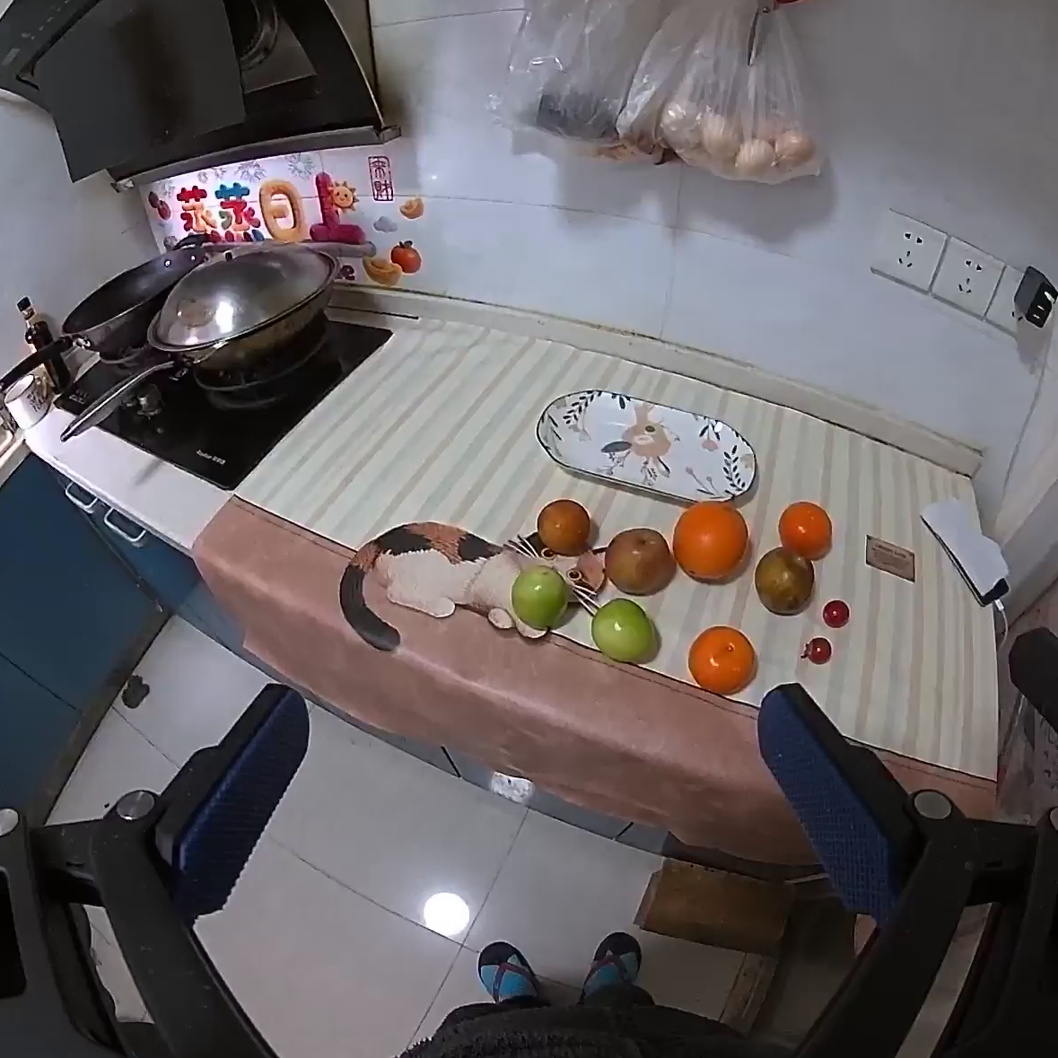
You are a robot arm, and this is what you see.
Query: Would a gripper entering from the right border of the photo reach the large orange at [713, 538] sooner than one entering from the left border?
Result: Yes
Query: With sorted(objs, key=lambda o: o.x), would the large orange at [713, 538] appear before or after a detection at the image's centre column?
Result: After
